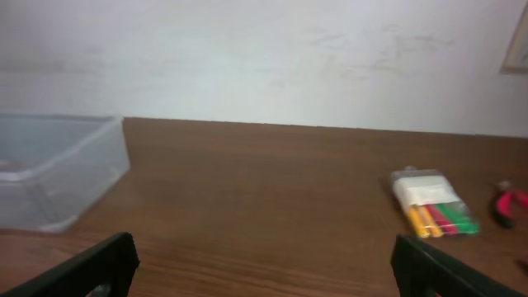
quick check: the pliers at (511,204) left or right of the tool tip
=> right
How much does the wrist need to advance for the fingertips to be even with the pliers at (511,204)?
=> 0.228 m along the approach axis.
